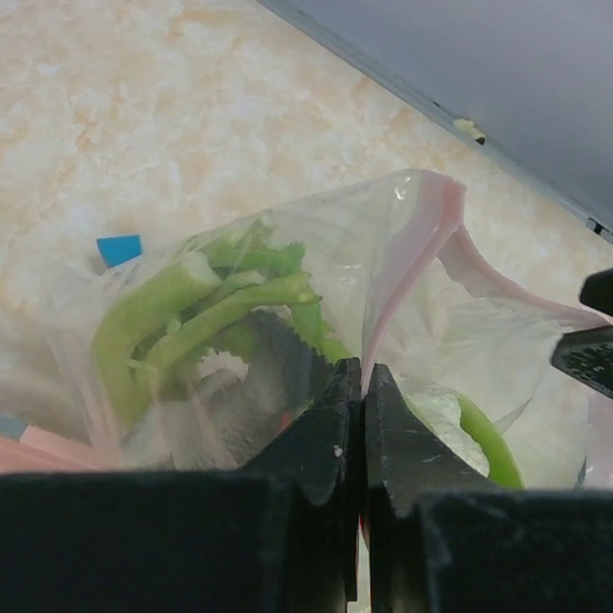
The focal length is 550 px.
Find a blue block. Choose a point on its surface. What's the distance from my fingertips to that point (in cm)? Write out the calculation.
Where the fingertips would meet: at (361, 378), depth ≈ 14.9 cm
Blue block: at (120, 248), depth ≈ 42.2 cm
Ahead = object depth − fingertip depth = 42.2 − 14.9 = 27.3 cm
Right of the fingertips ≈ -18.5 cm
Down from the fingertips ≈ -6.4 cm
Distance = √(ahead² + right² + down²) = √(27.3² + (-18.5)² + (-6.4)²) = 33.6 cm
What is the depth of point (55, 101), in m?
0.482
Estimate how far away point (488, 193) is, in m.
0.568
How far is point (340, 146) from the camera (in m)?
0.541
